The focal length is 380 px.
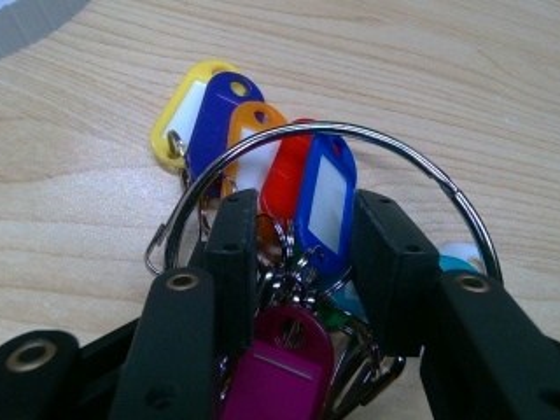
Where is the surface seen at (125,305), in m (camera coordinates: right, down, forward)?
(-0.042, 0.026, 0.102)

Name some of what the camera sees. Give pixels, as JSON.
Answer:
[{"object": "large metal ring", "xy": [394, 146]}]

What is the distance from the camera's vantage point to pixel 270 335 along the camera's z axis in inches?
3.13

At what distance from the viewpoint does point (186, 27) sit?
0.15 meters

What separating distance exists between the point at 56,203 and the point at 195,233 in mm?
45

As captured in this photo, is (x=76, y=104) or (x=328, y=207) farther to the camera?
(x=76, y=104)

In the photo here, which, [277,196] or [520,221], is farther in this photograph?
[520,221]

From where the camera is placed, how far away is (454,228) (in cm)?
12.7

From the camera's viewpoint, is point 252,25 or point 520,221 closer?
point 520,221

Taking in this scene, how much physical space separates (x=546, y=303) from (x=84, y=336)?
137 millimetres

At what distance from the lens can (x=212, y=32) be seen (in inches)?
5.82

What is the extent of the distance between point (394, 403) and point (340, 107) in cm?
9.8

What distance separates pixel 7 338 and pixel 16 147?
5.8cm

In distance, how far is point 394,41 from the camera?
0.526 feet

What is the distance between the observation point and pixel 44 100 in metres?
0.12

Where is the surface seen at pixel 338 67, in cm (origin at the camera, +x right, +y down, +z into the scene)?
(2.3, -5.6, 14.9)

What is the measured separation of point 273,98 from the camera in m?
0.14

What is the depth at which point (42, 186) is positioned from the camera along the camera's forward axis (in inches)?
4.43
